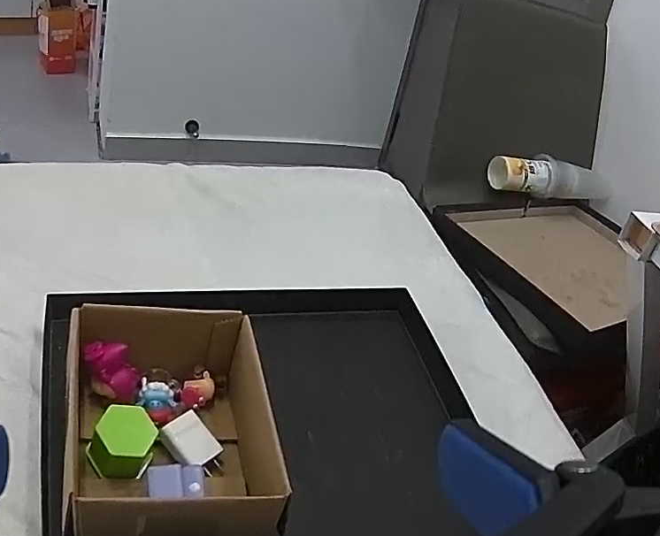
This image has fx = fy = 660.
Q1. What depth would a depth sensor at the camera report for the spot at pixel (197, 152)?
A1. roughly 1.970 m

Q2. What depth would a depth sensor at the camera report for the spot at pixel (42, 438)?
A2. roughly 0.523 m

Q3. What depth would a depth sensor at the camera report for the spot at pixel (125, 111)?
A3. roughly 1.899 m

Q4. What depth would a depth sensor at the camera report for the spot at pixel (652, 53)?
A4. roughly 1.129 m

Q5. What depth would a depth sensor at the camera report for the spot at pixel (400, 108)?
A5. roughly 2.095 m

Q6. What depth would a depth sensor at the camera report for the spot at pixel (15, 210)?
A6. roughly 0.809 m

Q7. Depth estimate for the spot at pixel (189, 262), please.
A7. roughly 0.808 m

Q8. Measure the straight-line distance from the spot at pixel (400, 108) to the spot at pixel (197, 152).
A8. roughly 0.667 m

